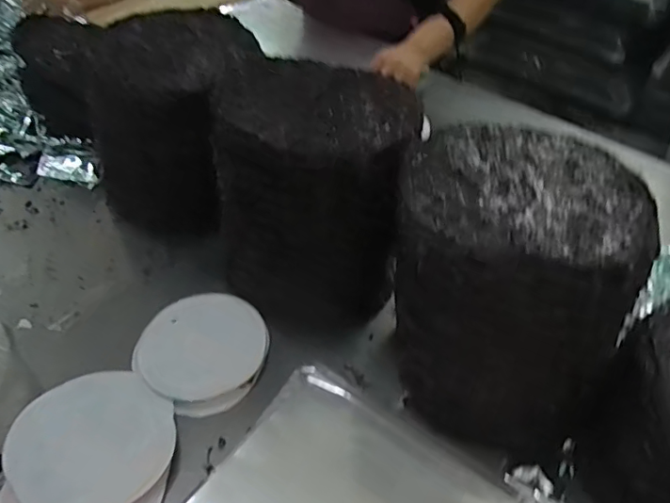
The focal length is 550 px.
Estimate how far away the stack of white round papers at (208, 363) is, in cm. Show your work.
Edge pixels: (132, 354), (267, 353)
True span ~ 14.1 cm
Span in the image = sqrt((267 - 132)**2 + (354 - 353)**2) = 135 px
Depth = focal length * true span / span in the image = 550 * 14.1 / 135 = 57.4 cm
